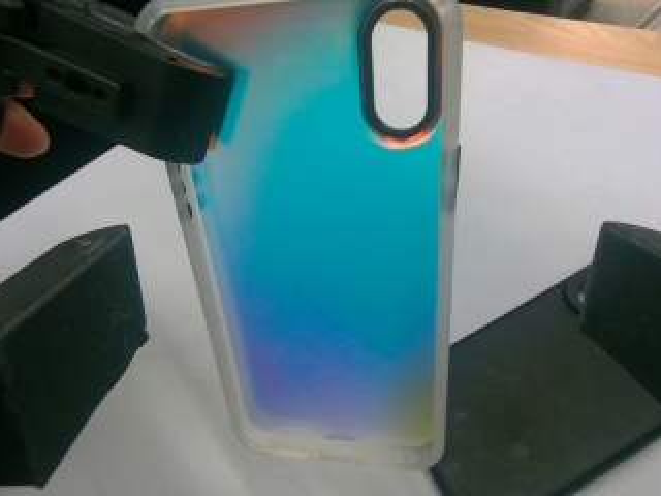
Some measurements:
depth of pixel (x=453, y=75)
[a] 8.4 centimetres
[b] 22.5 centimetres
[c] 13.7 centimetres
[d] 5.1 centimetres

[a] 8.4 centimetres

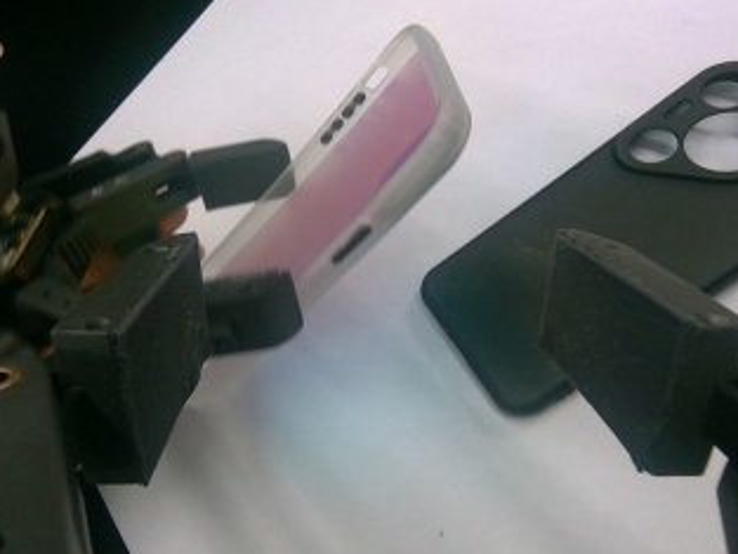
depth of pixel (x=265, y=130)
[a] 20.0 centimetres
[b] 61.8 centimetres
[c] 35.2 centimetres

[c] 35.2 centimetres

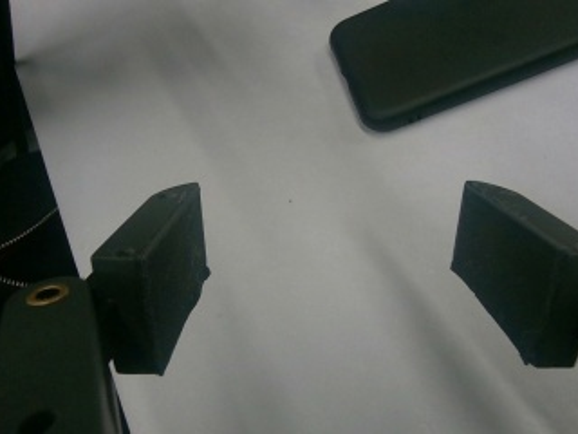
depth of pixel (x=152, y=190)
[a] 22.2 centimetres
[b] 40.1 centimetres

[a] 22.2 centimetres

